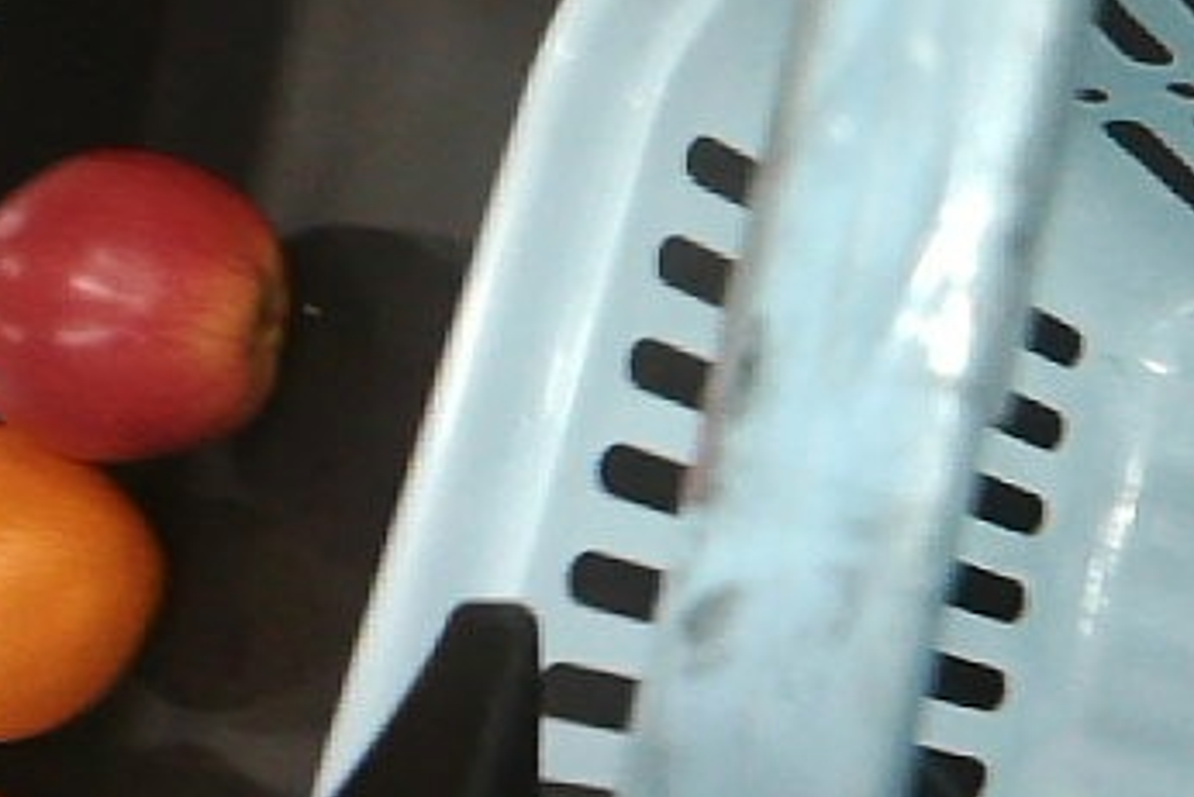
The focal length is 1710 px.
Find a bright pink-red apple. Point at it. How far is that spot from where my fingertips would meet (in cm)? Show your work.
Where the fingertips would meet: at (636, 708), depth ≈ 12.0 cm
Bright pink-red apple: at (122, 288), depth ≈ 47.1 cm
Ahead = object depth - fingertip depth = 47.1 - 12.0 = 35.1 cm
Right of the fingertips ≈ -14.1 cm
Down from the fingertips ≈ -2.8 cm
Distance = sqrt(ahead^2 + right^2 + down^2) = sqrt(35.1^2 + (-14.1)^2 + (-2.8)^2) = 37.9 cm
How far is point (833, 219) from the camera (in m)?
0.080
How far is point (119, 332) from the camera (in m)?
0.472
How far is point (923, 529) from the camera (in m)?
0.078
